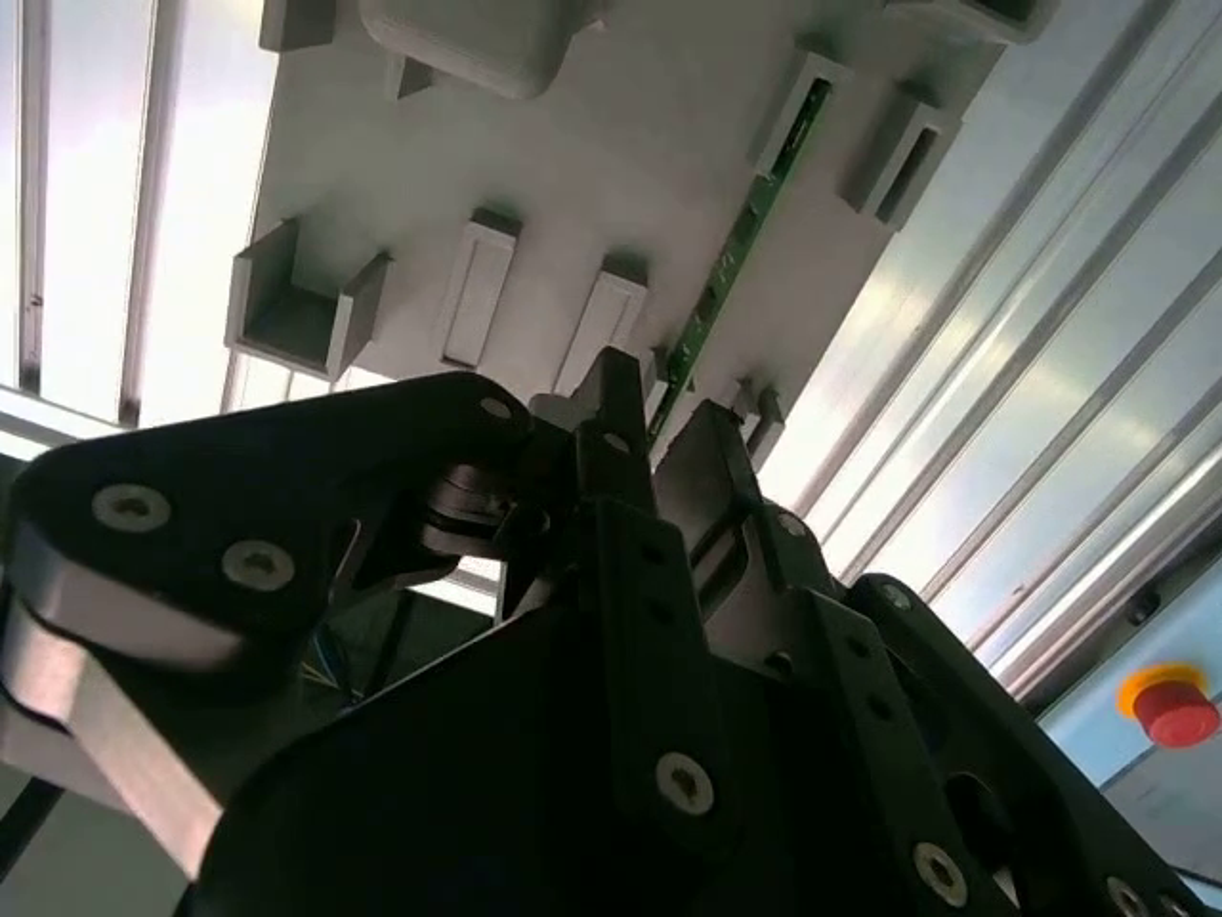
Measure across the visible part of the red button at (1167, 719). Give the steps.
Real span ≈ 2.7 cm
Edge pixels: (1147, 733), (1202, 696)
Span in the image = √((1202 - 1147)² + (733 - 696)²) = 66 px
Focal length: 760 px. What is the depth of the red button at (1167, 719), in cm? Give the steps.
Depth = focal length × real span / span in the image = 760 × 2.7 / 66 = 31.1 cm
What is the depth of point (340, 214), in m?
0.261
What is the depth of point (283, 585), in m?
0.071
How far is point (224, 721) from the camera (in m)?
0.067
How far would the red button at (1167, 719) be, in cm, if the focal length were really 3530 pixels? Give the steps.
Depth = focal length × real span / span in the image = 3530 × 2.7 / 66 = 144.4 cm
